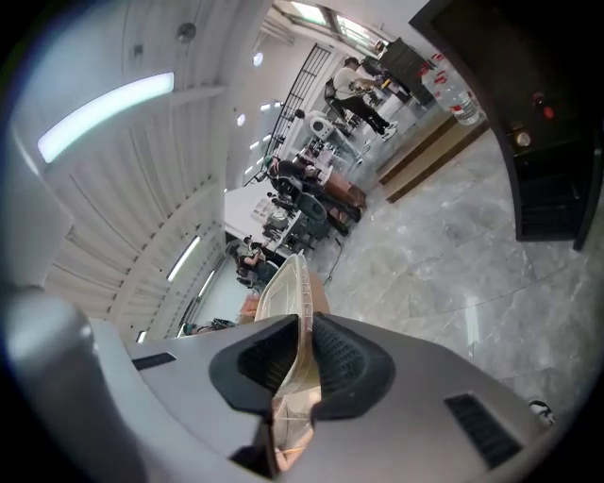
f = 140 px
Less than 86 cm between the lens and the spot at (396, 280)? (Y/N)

N

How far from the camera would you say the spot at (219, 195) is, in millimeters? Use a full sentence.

In this image, the depth of the spot at (219, 195) is roughly 3715 mm.

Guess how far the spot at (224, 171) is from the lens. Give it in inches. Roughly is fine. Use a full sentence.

Measured from the camera, the spot at (224, 171) is 123 in away.

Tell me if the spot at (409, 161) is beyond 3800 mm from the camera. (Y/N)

N

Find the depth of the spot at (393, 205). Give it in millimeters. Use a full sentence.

The range from the camera to the spot at (393, 205) is 1831 mm.

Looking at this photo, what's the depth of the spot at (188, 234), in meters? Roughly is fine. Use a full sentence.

The spot at (188, 234) lies at roughly 3.22 m from the camera.

